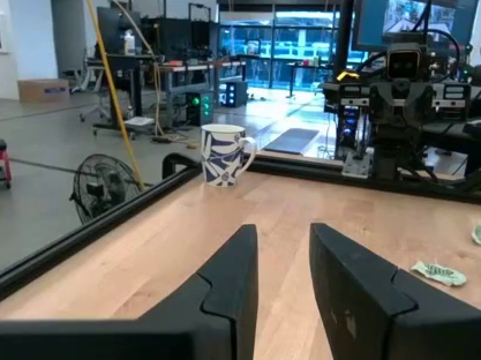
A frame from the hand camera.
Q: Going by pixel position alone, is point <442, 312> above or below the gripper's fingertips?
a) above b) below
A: b
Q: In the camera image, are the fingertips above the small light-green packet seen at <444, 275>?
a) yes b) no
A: a
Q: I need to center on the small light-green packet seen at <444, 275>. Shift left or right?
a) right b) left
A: a
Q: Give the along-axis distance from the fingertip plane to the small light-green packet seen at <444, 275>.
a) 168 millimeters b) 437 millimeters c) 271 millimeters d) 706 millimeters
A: c
